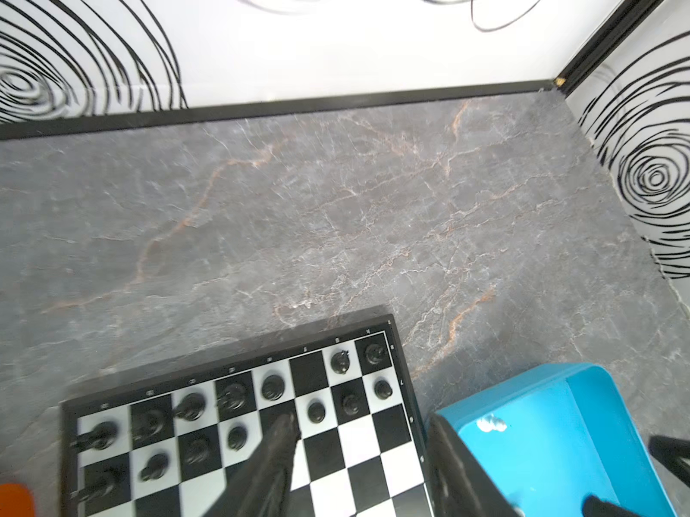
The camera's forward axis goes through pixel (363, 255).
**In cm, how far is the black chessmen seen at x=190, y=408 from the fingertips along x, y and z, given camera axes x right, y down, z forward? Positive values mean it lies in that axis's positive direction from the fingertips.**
(-13.8, 5.9, 14.1)

